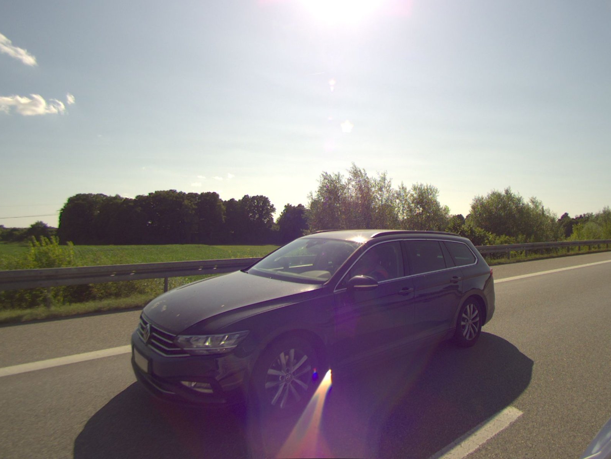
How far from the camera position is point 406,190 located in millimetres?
23965

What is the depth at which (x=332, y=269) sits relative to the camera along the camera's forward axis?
5344 mm

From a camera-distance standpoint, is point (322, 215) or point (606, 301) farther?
point (322, 215)

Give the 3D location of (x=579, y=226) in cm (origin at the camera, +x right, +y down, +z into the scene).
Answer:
(3210, -35, 4278)

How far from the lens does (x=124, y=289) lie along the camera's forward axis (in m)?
10.2

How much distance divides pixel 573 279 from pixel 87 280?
40.0 ft

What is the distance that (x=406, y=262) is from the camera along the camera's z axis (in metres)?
4.48

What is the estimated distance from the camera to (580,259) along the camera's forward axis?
56.1ft

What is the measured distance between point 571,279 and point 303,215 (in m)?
11.6

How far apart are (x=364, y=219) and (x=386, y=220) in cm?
126

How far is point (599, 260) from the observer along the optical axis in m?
16.8

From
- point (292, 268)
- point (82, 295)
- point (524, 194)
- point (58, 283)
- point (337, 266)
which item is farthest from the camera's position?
point (524, 194)

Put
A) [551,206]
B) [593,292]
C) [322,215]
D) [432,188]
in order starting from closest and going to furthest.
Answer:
[593,292] < [322,215] < [432,188] < [551,206]

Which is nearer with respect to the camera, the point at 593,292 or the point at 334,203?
the point at 593,292

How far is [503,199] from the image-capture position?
1177 inches

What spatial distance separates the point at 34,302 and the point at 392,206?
16.9m

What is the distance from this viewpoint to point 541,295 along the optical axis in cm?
804

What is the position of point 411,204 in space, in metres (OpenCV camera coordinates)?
(6.90, -1.59, 24.24)

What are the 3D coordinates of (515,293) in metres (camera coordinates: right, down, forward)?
(4.70, 1.38, 8.26)

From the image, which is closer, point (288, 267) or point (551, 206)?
point (288, 267)

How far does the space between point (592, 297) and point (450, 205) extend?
65.4 ft

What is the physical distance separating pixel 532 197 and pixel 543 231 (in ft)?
22.9

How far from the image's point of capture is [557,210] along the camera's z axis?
112ft
